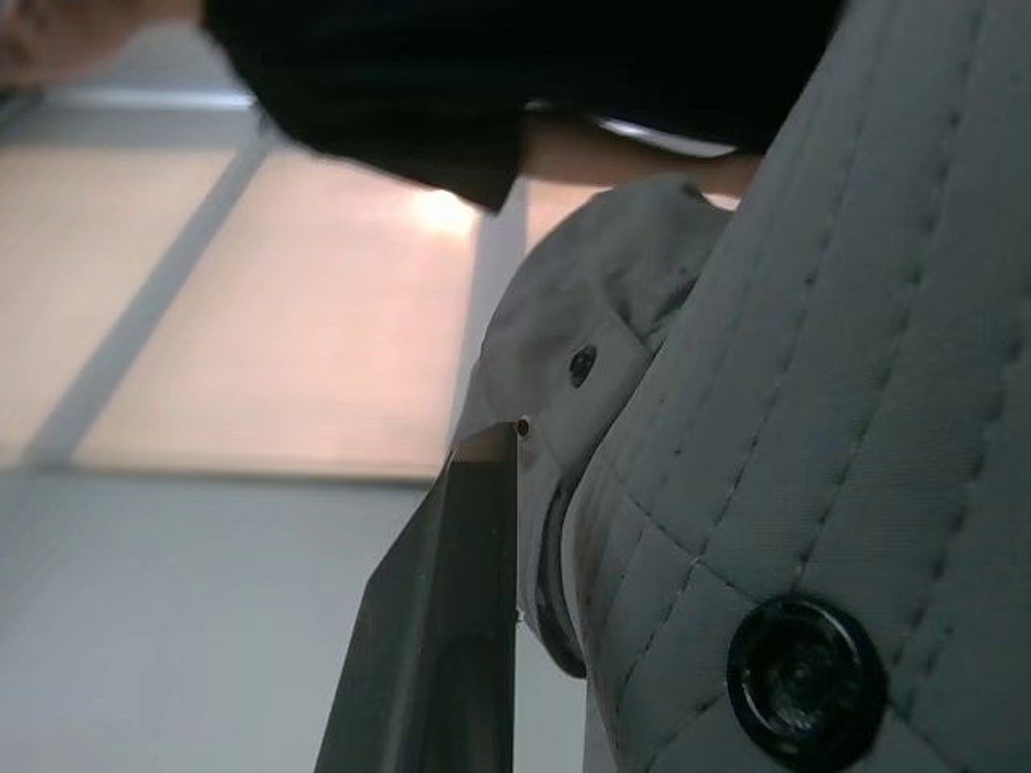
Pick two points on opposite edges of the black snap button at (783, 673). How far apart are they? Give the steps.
Physical span: about 1.5 cm
Edges: (731, 647), (879, 721)
Apparent span = sqrt((879 - 731)^2 + (721 - 647)^2) = 165 px
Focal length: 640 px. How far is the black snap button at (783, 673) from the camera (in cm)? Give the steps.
Depth = focal length * physical span / apparent span = 640 * 1.5 / 165 = 5.8 cm
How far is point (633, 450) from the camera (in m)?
0.082
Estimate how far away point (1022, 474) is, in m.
0.053
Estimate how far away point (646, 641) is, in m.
0.070
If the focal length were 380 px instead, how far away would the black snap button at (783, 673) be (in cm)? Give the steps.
Depth = focal length * physical span / apparent span = 380 * 1.5 / 165 = 3.5 cm
